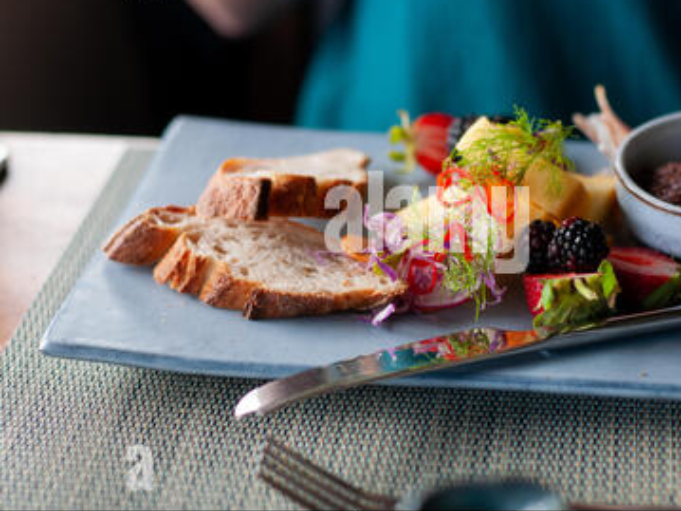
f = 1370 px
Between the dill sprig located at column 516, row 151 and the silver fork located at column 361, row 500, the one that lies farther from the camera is the dill sprig.
